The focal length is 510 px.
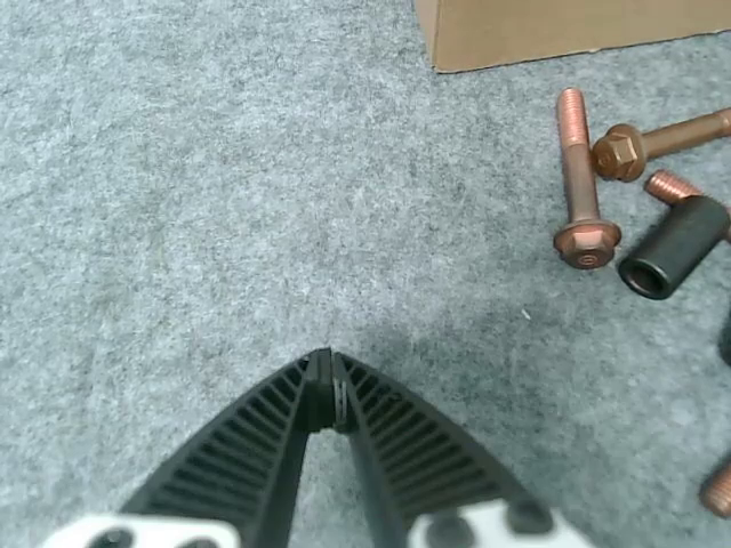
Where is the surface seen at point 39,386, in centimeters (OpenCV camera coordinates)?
(-10.9, 3.8, 17.4)

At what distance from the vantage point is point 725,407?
160mm

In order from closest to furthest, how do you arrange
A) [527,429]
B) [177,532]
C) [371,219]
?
[177,532] → [527,429] → [371,219]

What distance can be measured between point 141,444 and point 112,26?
191 mm

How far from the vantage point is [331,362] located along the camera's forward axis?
0.418ft

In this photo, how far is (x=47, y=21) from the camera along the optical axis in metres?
0.246

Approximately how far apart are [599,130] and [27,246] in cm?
22.3

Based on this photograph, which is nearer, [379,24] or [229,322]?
[229,322]

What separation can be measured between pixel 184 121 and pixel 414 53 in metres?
0.102

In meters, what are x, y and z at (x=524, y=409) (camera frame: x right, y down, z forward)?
(0.051, 0.043, 0.163)

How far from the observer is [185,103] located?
21.9 cm

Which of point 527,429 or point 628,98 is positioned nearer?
point 527,429

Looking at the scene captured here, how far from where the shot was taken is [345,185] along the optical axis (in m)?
0.198

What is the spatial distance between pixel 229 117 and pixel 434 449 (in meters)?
0.170

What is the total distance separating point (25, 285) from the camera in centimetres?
18.9

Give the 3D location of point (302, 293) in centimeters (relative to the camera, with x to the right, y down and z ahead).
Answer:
(-2.2, 0.7, 18.2)

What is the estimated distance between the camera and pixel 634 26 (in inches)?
7.79

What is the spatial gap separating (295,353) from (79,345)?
0.248 ft

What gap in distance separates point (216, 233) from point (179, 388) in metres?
0.058

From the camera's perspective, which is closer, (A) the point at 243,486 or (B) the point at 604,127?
(A) the point at 243,486

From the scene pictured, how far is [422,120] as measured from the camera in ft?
0.685

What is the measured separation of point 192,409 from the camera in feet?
0.552

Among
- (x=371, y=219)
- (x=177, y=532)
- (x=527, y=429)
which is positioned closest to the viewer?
(x=177, y=532)
